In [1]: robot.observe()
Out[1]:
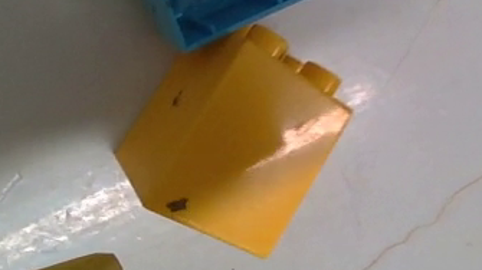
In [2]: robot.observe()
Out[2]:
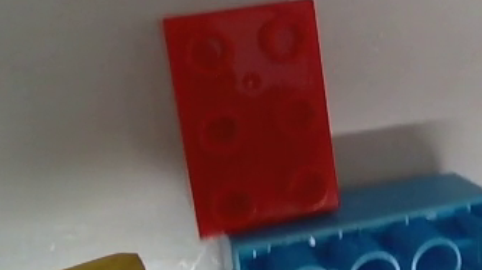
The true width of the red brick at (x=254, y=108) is 31 mm.
